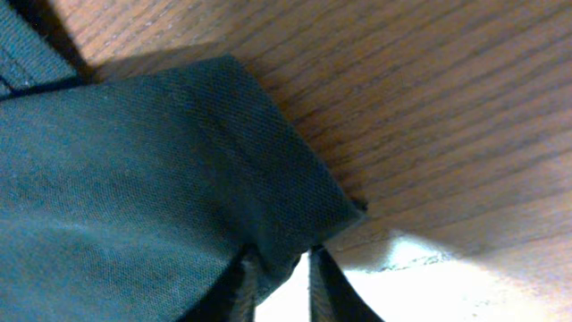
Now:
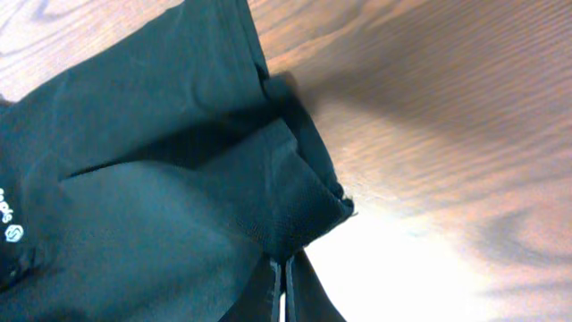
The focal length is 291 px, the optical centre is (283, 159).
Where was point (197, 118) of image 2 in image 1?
out of view
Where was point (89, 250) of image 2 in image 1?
out of view
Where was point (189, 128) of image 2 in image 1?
out of view
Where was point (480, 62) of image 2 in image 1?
out of view
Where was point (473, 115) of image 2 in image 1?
out of view
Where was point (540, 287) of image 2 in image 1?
out of view
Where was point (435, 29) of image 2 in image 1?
out of view
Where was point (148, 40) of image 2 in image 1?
out of view
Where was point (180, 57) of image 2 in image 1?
out of view
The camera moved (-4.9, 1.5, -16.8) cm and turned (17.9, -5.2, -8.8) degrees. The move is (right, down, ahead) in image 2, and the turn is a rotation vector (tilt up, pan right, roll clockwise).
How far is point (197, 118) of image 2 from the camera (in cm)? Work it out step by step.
Match in image 1: out of view, so can't triangulate
Estimated depth ≈ 29.5 cm
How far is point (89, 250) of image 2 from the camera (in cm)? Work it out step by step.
Match in image 1: out of view, so can't triangulate
Estimated depth ≈ 32.9 cm
